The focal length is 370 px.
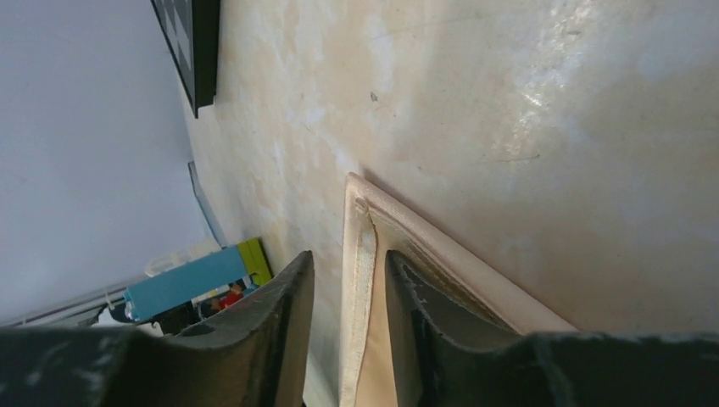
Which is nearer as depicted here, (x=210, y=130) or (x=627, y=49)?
(x=627, y=49)

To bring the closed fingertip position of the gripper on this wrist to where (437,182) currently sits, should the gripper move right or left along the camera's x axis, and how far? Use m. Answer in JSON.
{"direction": "right", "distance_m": 0.029}

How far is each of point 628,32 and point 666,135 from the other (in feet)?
0.063

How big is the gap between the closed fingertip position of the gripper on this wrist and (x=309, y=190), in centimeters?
7.6

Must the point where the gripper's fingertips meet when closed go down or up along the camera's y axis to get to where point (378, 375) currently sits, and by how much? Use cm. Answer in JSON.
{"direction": "down", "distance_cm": 7.0}

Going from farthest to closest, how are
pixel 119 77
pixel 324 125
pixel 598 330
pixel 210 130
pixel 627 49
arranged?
pixel 119 77 → pixel 210 130 → pixel 324 125 → pixel 598 330 → pixel 627 49

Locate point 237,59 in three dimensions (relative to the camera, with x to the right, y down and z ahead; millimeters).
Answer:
(-86, -103, 257)

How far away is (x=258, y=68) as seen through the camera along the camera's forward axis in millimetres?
227

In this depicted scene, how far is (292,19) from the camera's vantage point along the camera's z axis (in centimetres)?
16.9

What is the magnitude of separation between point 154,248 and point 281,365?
82.6cm

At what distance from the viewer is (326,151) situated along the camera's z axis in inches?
7.09

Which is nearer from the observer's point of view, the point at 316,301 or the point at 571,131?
the point at 571,131

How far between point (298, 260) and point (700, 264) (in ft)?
0.341

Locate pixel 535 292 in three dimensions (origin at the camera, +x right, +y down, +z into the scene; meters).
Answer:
(0.047, 0.023, 0.098)

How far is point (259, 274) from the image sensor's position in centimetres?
35.6

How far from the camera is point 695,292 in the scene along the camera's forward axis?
0.218ft

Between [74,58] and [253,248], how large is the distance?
1.314ft

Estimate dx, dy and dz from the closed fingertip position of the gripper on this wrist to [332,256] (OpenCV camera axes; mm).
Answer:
(-12, 9, 65)

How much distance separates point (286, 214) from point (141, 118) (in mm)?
468

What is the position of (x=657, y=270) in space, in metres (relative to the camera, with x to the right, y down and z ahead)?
(0.058, 0.012, 0.071)

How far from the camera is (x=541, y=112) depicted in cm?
8.2

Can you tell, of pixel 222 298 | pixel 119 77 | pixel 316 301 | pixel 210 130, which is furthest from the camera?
pixel 119 77

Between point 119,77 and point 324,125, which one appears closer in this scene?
point 324,125

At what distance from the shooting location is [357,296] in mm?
182

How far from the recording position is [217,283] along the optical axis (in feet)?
1.110

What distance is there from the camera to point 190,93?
34.0 centimetres

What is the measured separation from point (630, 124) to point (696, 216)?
0.019m
